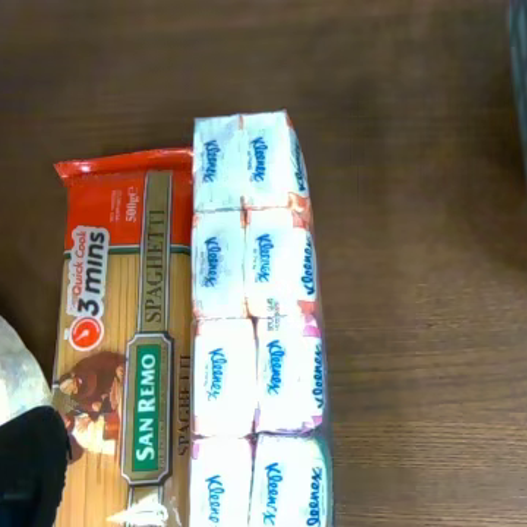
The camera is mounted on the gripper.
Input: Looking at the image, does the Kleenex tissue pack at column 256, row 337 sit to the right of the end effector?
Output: No.
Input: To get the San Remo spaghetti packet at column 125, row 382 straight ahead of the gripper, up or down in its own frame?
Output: down
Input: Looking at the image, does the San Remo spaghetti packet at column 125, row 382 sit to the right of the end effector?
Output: No.
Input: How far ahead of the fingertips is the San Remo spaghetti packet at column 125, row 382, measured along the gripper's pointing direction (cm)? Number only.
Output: 13.3
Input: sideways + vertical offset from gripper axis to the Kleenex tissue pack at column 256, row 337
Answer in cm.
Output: left: 3.1, down: 5.7
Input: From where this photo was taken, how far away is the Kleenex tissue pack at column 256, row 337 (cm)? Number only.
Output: 22.4
